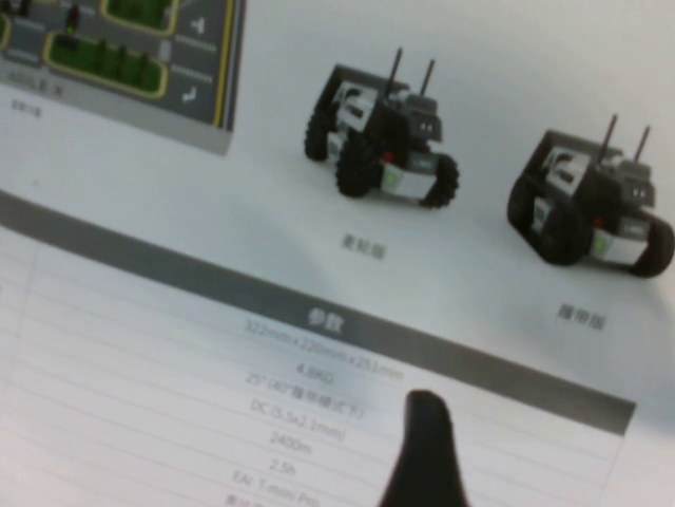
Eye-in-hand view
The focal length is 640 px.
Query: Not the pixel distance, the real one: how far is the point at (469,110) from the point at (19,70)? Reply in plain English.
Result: Roughly 9.7 centimetres.
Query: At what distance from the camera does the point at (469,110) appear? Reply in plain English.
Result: 13.2 centimetres, roughly.
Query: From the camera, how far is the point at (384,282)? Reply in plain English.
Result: Looks like 13.7 centimetres.
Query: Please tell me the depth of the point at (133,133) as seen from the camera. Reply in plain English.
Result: That's 13.8 centimetres.
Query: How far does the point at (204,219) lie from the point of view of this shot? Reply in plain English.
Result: Estimated at 13.9 centimetres.
